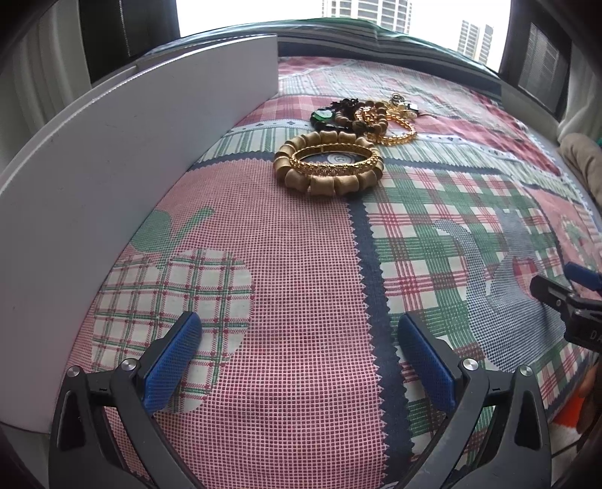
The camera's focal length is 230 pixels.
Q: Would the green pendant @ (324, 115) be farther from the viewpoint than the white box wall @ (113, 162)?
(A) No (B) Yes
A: B
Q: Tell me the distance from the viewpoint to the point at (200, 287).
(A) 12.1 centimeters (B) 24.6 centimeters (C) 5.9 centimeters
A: A
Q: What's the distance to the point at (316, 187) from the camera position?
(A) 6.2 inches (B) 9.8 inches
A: A
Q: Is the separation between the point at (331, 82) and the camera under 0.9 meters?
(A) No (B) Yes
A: B
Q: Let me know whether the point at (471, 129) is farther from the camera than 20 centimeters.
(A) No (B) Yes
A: B
